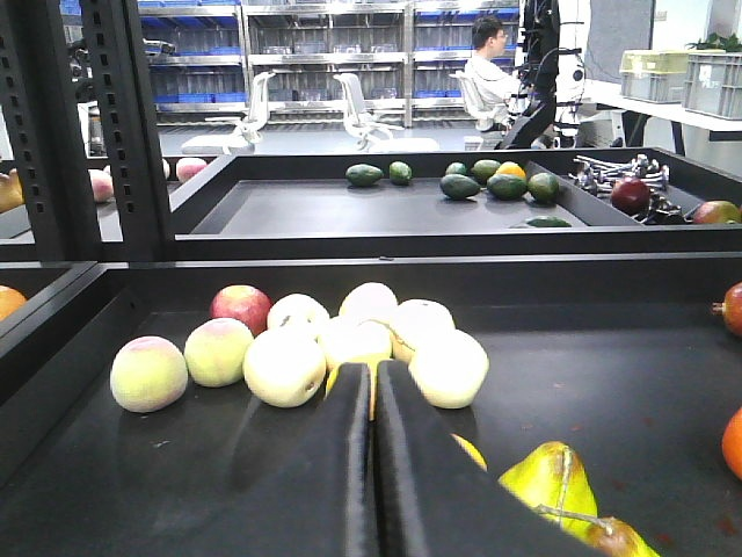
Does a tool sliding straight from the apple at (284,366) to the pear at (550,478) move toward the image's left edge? no
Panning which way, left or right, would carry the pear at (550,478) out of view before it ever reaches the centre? left
